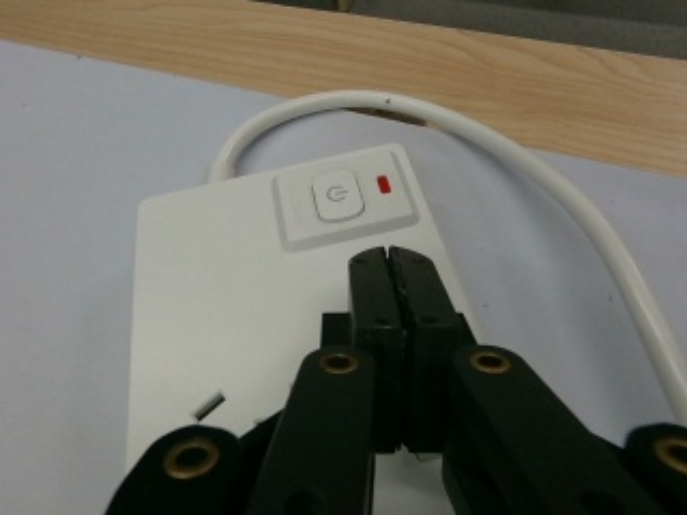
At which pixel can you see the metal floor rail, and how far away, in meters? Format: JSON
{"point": null, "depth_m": null}

What's the depth of the surface at (x=520, y=93) in this frame? [meters] Format: JSON
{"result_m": 0.219}

For the log: distance between the white power strip at pixel (x=245, y=301) and the surface at (x=303, y=204)? [meters] Format: JSON
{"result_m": 0.032}

Which is the more faraway one, the surface at (x=653, y=252) or the surface at (x=434, y=419)? Format: JSON
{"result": "surface at (x=653, y=252)"}

